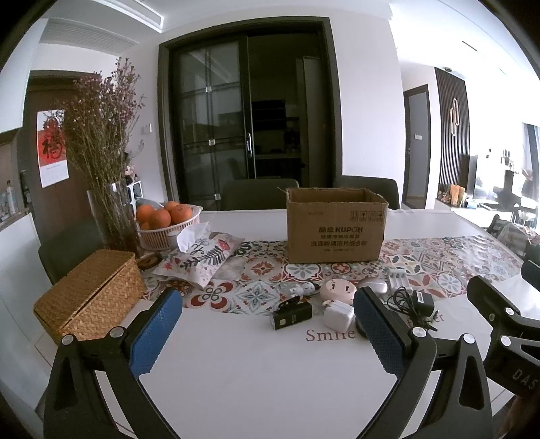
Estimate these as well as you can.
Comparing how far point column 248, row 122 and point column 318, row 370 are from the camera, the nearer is point column 318, row 370.
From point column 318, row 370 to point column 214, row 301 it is 0.2 m.
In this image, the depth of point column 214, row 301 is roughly 0.4 m.
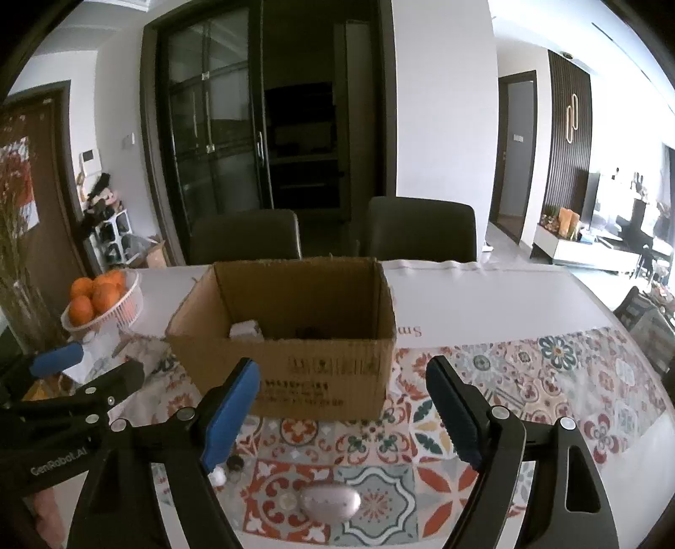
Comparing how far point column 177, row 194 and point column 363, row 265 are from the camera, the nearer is point column 363, row 265.
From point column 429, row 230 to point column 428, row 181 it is 0.7 m.
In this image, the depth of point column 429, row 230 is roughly 0.8 m.
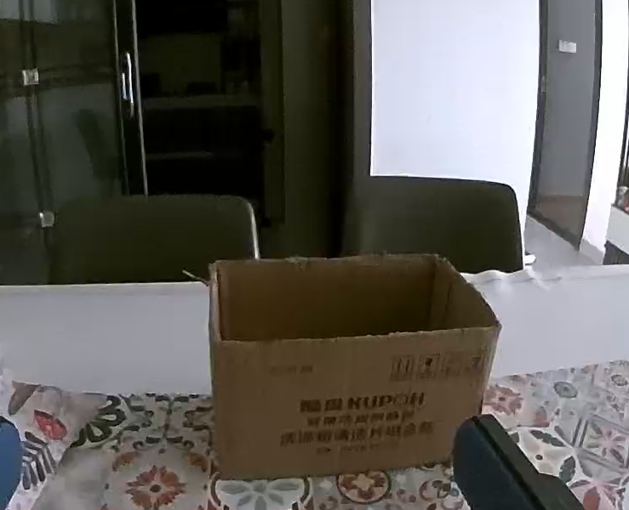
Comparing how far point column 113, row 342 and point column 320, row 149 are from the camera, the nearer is point column 113, row 342.
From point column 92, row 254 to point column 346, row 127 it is 1.0 m.
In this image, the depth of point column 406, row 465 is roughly 0.4 m.
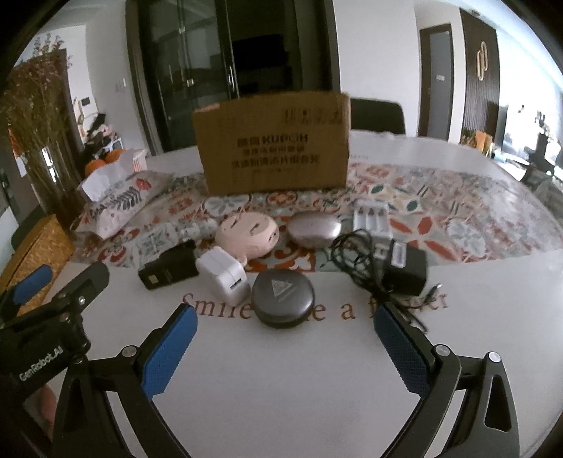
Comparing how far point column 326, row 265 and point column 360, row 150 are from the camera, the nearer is point column 326, row 265.
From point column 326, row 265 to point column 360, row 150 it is 0.4 m.
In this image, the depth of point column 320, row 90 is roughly 1.3 m.
